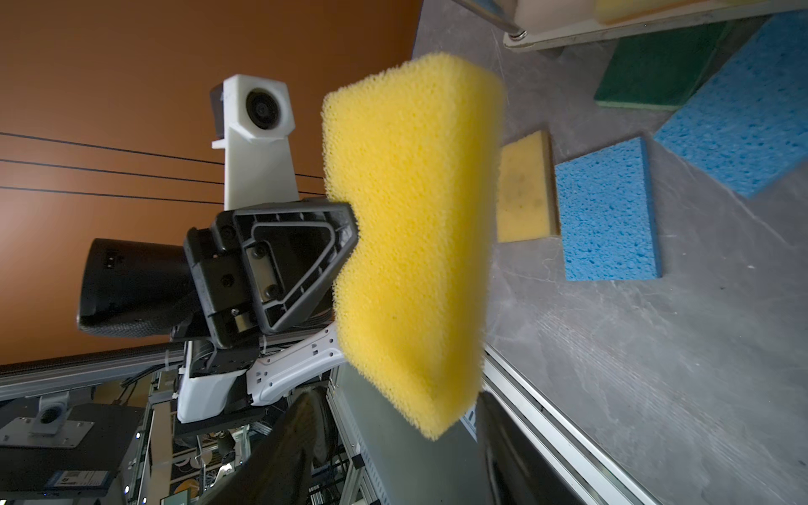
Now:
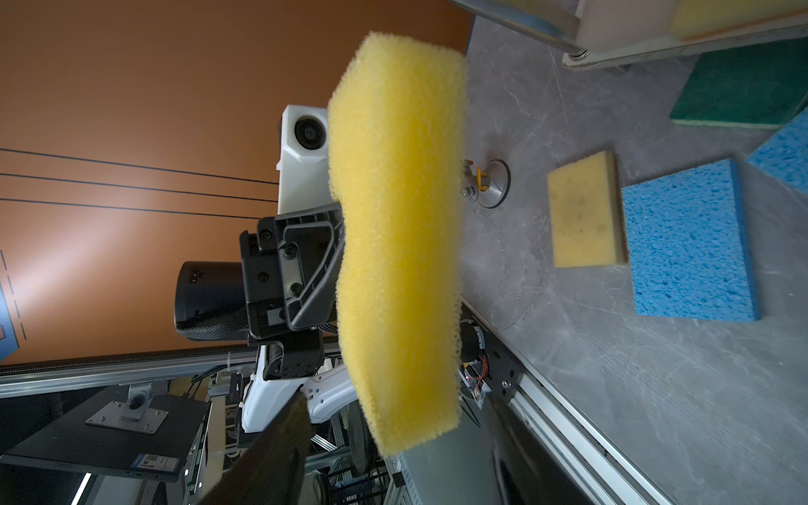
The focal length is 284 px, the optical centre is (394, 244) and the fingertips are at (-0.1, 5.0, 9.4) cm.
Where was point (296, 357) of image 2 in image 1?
[232, 354]
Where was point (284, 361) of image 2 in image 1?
[214, 358]
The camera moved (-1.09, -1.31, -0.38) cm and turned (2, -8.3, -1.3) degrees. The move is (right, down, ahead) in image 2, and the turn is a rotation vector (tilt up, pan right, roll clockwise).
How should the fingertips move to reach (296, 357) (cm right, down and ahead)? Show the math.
Match in image 1: (232, 354)
Lens distortion: small, but non-square pixels can throw off triangulation
Depth by eye ~ 27.1 cm
Right of the camera ~ -9.3 cm
Down from the camera ~ 10.1 cm
From the fingertips = (right, down, depth) - fingertips = (-9.3, 10.1, 27.1) - (-0.1, 5.0, 9.4) = (-9.2, 5.1, 17.7) cm
Would closing now pinch that exact spot? no
